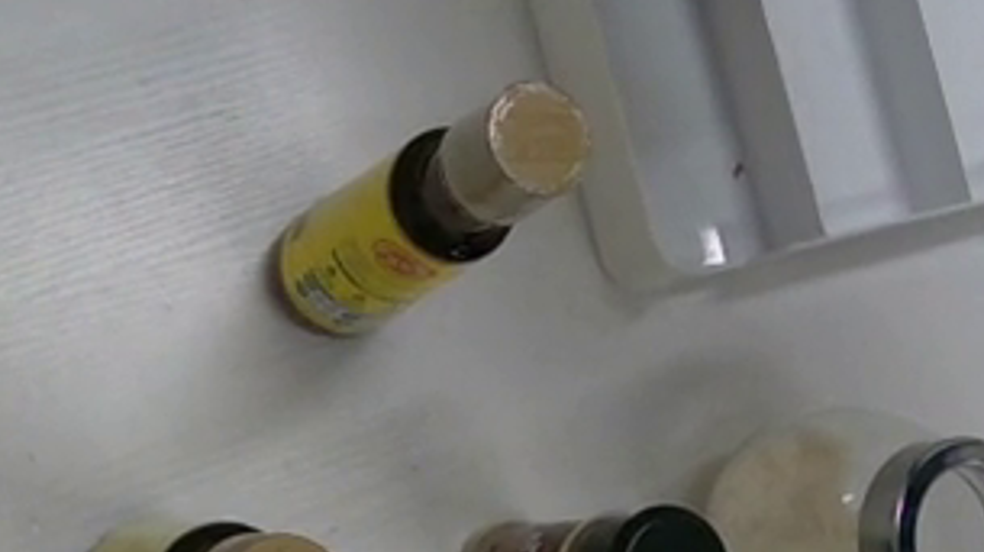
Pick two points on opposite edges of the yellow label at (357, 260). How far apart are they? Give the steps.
Real size ≈ 3.9 cm
Edge pixels: (321, 201), (390, 313)
Size in pixels = √((390 - 321)² + (313 - 201)²) = 132 px
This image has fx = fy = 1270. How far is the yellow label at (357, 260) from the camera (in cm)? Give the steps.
Depth = focal length · real size / size in pixels = 1270 · 3.9 / 132 = 37.5 cm
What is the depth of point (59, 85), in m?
0.395
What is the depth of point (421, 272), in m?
0.346
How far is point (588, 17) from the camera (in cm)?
44.1
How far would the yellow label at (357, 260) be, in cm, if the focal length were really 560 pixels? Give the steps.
Depth = focal length · real size / size in pixels = 560 · 3.9 / 132 = 16.5 cm
